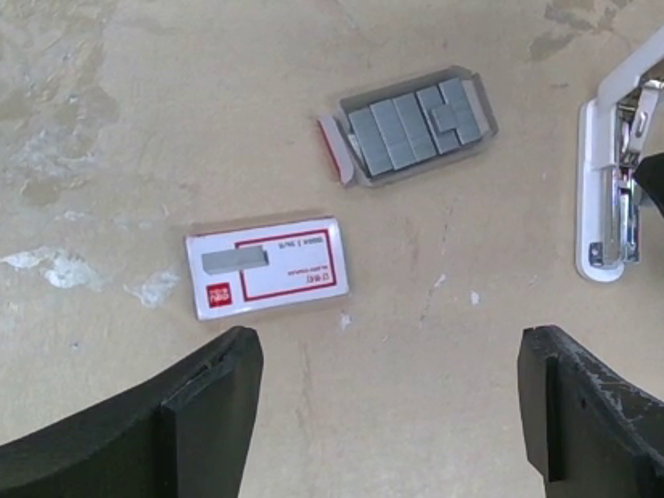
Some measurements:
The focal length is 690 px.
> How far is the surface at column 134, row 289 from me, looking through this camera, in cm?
31.9 cm.
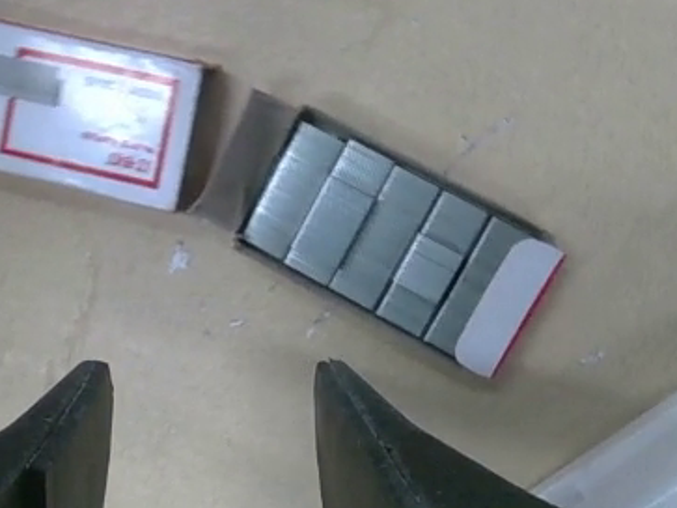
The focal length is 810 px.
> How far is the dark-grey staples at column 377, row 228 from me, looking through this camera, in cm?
20.6 cm.
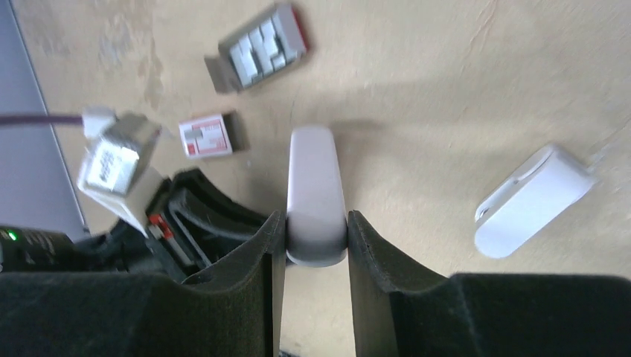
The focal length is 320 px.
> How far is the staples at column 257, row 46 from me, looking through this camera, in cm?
25.7 cm.
